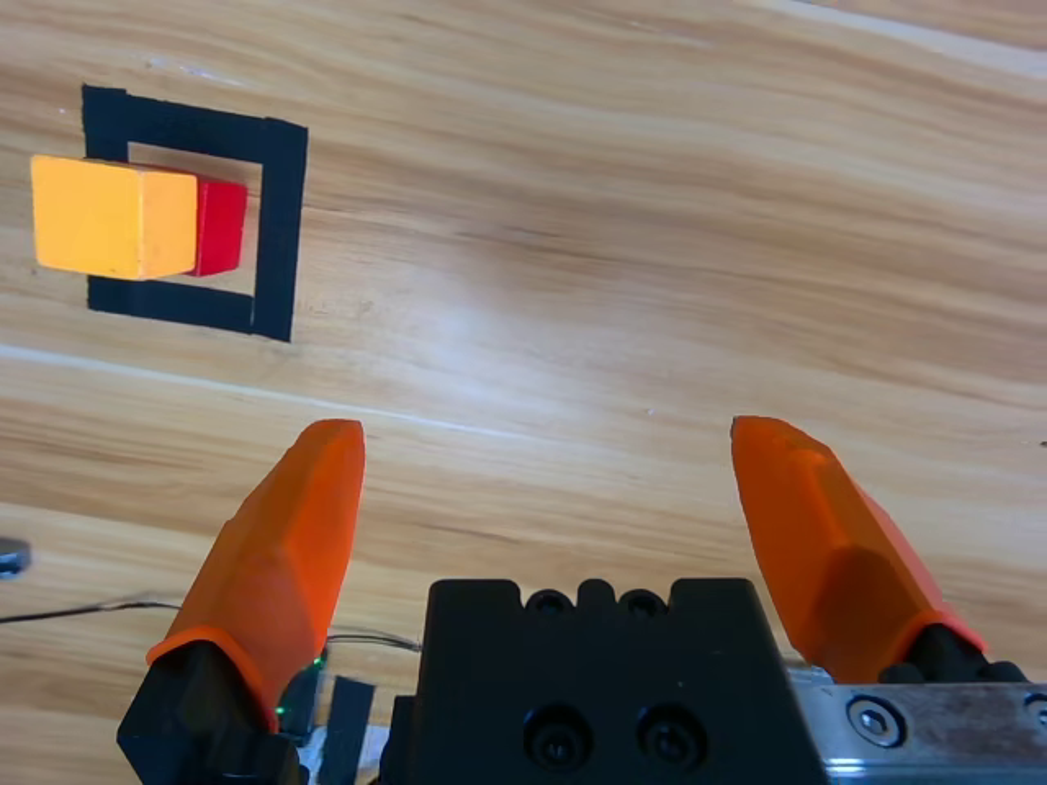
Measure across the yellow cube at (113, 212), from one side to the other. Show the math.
Actual span ≈ 4.1 cm
Edge pixels: (107, 277), (118, 163)
Span in pixels = √((118 - 107)² + (277 - 163)²) = 115 px
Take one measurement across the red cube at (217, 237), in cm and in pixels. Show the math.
Actual span ≈ 4.0 cm
Edge pixels: (214, 274), (223, 181)
Span in pixels = √((223 - 214)² + (274 - 181)²) = 93 px
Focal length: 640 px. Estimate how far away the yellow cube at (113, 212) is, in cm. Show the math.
Distance = focal length × actual span / span in pixels = 640 × 4.1 / 115 = 22.8 cm
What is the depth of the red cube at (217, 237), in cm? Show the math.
Distance = focal length × actual span / span in pixels = 640 × 4.0 / 93 = 27.5 cm
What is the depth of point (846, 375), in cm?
32.7
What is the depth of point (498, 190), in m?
0.30
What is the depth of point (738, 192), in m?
0.30
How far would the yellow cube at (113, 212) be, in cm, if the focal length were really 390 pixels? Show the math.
Distance = focal length × actual span / span in pixels = 390 × 4.1 / 115 = 13.9 cm
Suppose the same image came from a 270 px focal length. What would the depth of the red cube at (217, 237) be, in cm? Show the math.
Distance = focal length × actual span / span in pixels = 270 × 4.0 / 93 = 11.6 cm
